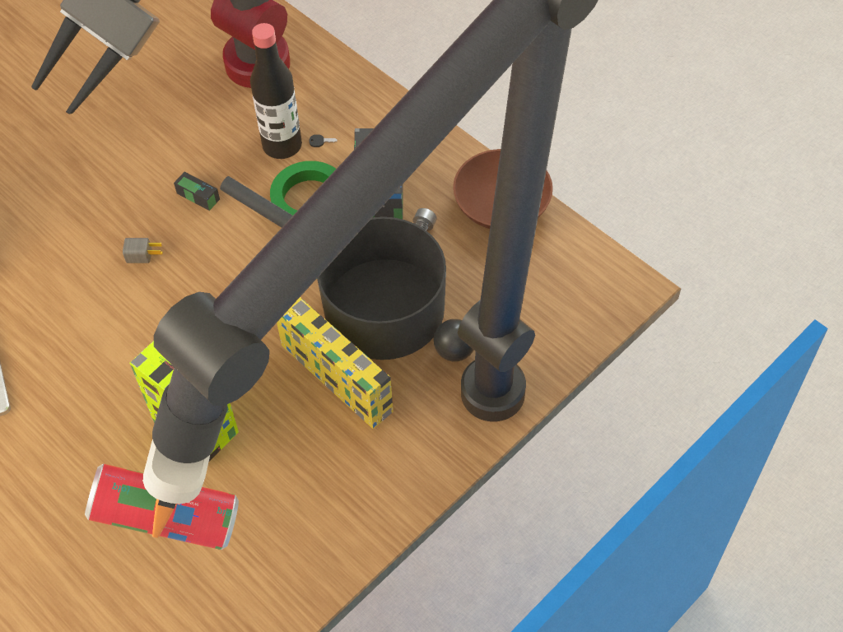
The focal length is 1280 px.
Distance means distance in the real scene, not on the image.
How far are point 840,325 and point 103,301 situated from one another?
157.4 cm

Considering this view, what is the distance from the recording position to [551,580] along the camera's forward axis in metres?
2.358

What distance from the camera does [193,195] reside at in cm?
184.2

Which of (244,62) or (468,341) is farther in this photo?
(244,62)

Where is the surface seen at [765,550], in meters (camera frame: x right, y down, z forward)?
(0.640, 0.437, 2.382)

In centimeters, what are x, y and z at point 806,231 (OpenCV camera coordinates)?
(83.6, -18.3, 277.9)

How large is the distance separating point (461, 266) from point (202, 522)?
28.05 inches

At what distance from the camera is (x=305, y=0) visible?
319.5cm

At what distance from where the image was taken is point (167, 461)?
1102 mm

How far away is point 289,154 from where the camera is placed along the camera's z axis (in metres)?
1.898

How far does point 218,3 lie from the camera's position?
1.895 m

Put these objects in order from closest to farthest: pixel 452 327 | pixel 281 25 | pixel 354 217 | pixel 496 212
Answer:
pixel 354 217 → pixel 496 212 → pixel 452 327 → pixel 281 25

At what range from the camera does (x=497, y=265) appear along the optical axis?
1.413m

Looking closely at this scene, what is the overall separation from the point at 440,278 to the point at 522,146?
1.612 feet

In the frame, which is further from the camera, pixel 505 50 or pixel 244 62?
pixel 244 62

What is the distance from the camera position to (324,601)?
1529mm

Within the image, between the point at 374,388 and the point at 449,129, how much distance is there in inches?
22.18
